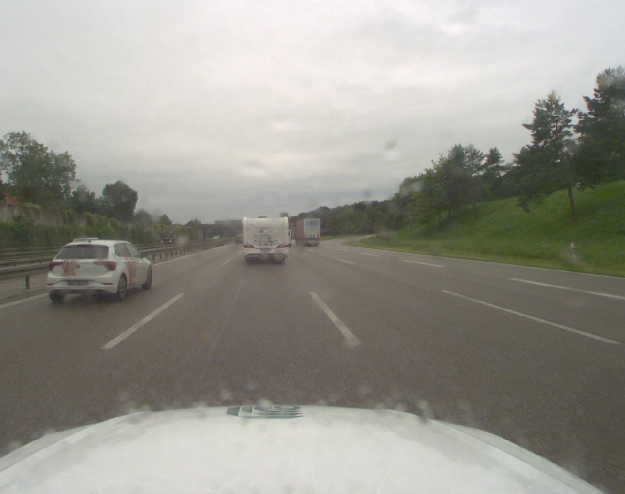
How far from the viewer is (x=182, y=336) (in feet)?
22.0

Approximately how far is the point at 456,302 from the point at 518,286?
4.56 m

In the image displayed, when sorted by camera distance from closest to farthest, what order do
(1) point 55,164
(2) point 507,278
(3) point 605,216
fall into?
(2) point 507,278, (3) point 605,216, (1) point 55,164

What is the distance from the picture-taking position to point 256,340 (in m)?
6.59

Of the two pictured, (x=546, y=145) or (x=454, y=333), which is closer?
(x=454, y=333)

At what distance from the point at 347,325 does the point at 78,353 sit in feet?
13.8

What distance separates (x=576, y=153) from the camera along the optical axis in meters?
40.1

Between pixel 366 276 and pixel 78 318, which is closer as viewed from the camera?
pixel 78 318

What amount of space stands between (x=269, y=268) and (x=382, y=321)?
13.3 metres

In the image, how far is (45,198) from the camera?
60285mm

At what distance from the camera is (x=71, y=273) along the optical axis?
26.8ft

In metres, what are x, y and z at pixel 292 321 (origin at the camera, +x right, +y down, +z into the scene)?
(-0.41, 1.30, 8.13)

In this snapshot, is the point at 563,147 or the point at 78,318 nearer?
the point at 78,318

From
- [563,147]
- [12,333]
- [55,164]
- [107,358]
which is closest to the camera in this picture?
[107,358]

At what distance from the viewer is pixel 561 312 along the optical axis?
30.3 ft

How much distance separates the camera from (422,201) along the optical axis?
67.2 meters

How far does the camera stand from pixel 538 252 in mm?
28718

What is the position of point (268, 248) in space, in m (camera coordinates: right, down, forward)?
(-2.38, 0.05, 23.05)

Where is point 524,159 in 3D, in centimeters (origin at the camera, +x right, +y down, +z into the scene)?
(1790, -746, 4164)

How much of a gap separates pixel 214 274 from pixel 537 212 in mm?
41155

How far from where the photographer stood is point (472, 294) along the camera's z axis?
1184 centimetres

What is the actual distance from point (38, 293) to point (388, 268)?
15350 millimetres

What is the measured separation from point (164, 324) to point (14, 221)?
5197 centimetres
